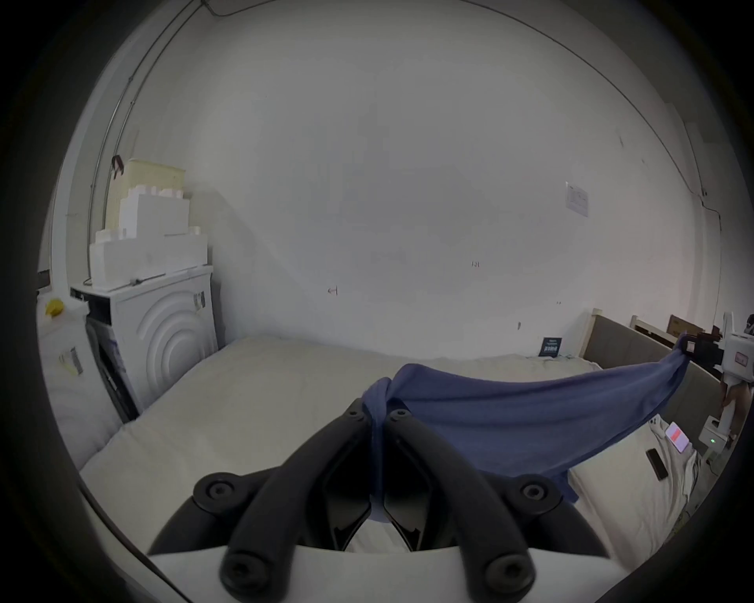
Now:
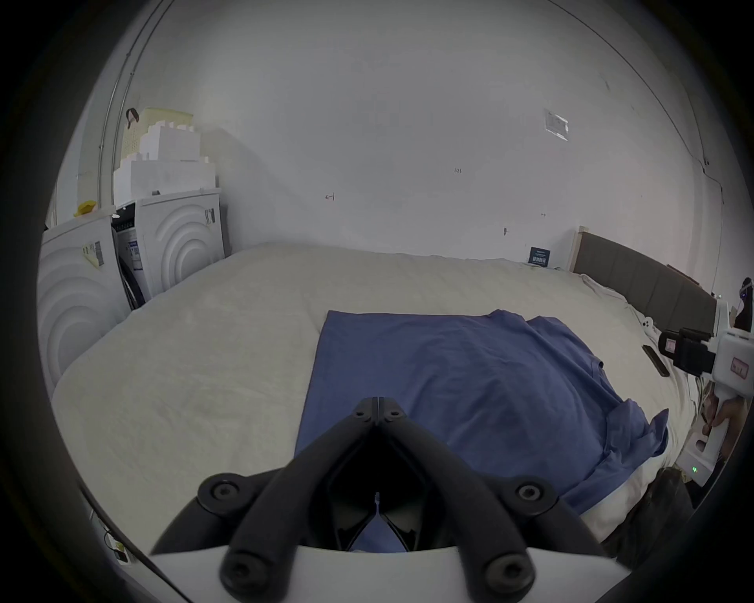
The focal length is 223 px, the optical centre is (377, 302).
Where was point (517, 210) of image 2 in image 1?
[532, 302]
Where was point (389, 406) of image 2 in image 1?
on the gripper
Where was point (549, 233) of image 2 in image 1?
[563, 320]
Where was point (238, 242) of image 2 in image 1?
[232, 327]
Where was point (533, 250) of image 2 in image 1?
[545, 340]
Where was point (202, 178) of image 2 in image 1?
[191, 254]
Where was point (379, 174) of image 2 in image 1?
[388, 269]
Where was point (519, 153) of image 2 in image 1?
[539, 238]
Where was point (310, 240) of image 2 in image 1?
[309, 335]
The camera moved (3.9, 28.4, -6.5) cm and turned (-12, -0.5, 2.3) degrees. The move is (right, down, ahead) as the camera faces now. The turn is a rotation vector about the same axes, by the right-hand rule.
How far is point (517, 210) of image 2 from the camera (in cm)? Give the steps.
In image 1: (532, 302)
Lens distortion: too large to triangulate
Estimated depth ≈ 105.0 cm
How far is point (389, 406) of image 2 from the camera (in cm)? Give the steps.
In image 1: it moves with the camera, so can't triangulate
Estimated depth ≈ 10.1 cm
